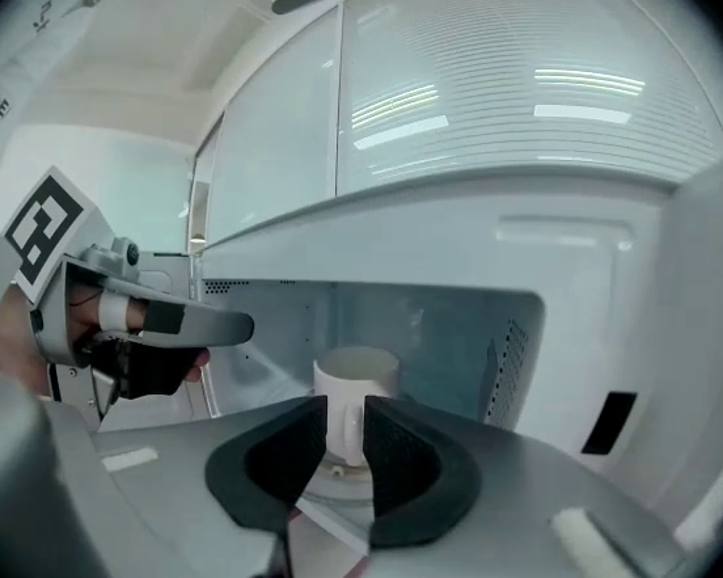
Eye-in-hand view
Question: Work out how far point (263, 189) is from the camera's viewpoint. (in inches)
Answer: Close to 29.2 in.

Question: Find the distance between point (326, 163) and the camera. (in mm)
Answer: Roughly 538 mm from the viewpoint.

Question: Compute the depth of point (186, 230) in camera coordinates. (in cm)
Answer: It's 179.6 cm away.

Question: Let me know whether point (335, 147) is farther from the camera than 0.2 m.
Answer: Yes

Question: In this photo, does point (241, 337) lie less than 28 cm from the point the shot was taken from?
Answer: Yes

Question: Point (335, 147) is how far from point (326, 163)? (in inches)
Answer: Estimated: 2.1 in.

